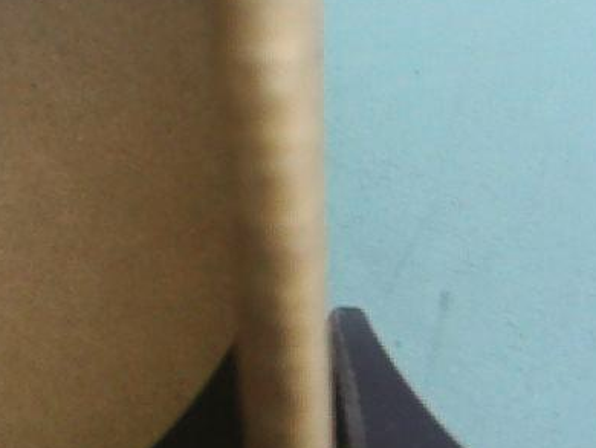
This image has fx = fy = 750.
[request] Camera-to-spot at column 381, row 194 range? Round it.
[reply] 46 cm
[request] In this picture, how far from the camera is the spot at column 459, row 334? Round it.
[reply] 44 cm
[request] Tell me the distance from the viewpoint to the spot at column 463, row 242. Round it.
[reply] 45 cm
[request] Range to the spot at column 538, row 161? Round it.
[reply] 47 cm
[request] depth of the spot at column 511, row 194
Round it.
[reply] 46 cm
